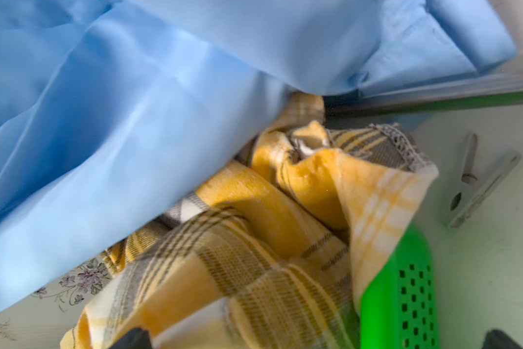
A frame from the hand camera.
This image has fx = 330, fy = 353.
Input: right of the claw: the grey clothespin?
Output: yes
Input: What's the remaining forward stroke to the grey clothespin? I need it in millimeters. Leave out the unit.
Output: 109
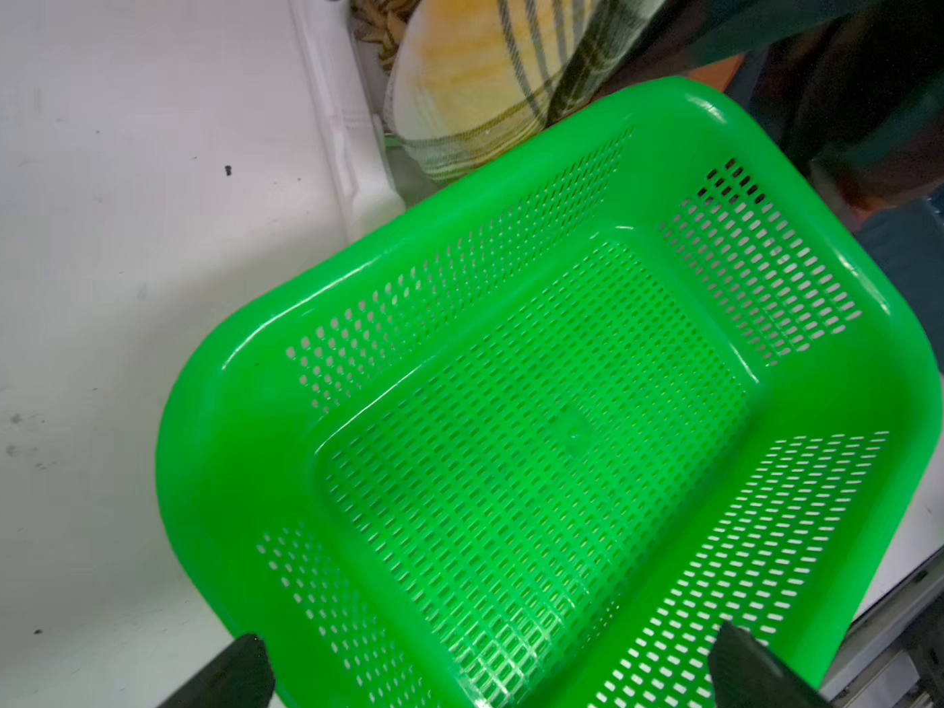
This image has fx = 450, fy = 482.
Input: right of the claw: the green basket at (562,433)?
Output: yes
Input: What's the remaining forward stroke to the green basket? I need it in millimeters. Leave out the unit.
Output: 196
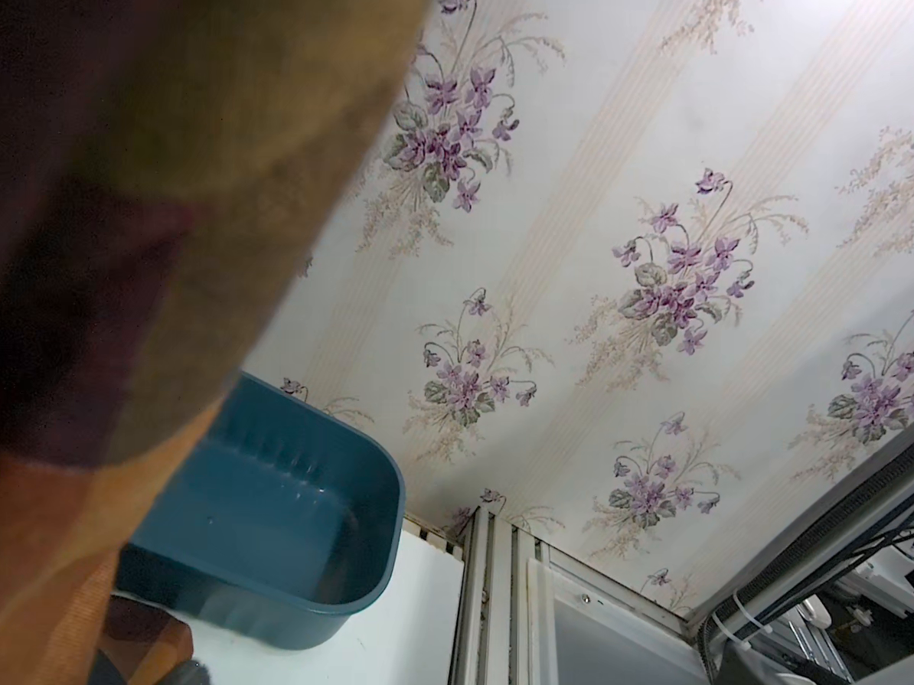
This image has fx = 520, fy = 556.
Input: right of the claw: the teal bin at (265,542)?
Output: no
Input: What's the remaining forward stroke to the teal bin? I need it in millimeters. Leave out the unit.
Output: 233
